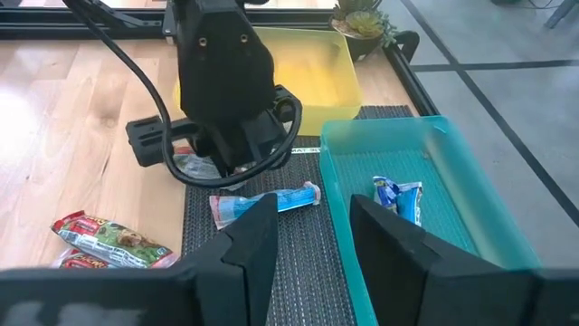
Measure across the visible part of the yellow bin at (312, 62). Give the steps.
True size ≈ 12.3 cm
Edges: (280, 84), (349, 58)
Size in pixels = √((349 - 280)² + (84 - 58)²) = 74 px
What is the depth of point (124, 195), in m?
0.360
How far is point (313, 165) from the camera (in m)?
0.414
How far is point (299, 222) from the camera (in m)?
0.361
